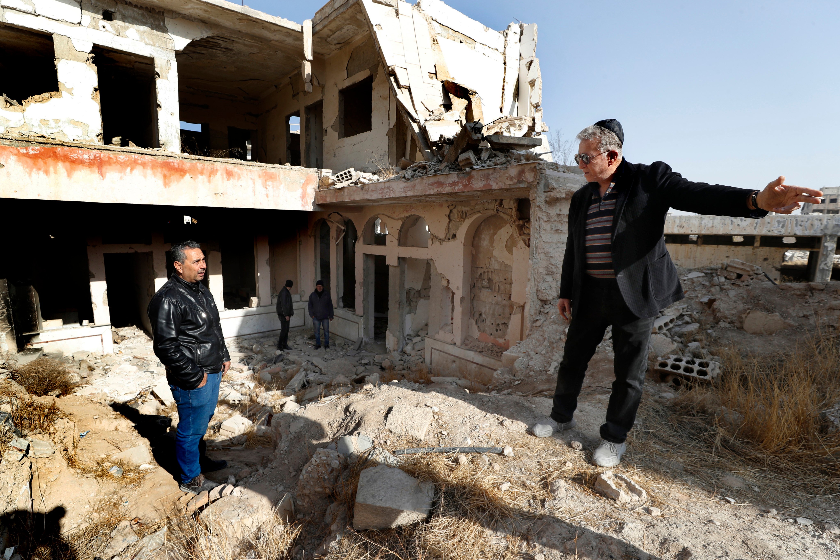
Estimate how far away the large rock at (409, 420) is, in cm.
329.5
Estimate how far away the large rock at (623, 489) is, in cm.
237.5
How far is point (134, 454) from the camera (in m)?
3.756
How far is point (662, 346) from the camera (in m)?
5.047
